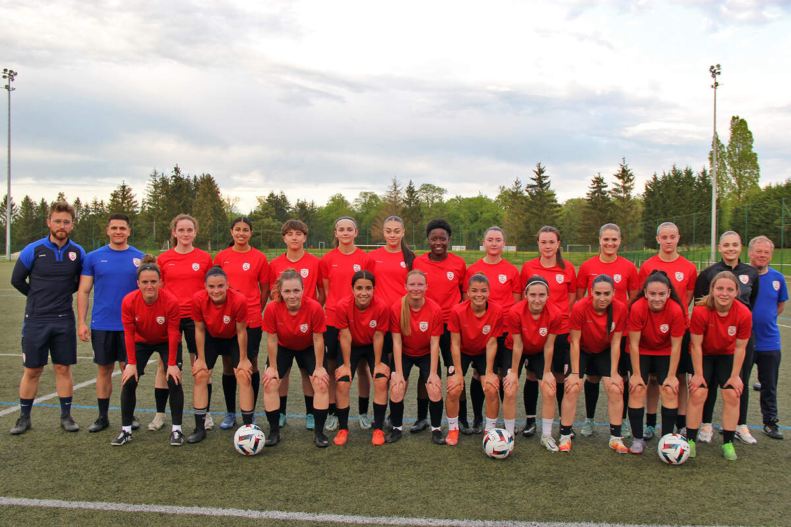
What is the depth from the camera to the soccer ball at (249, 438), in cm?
415.6
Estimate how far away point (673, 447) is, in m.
3.971
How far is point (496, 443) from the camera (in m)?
4.078
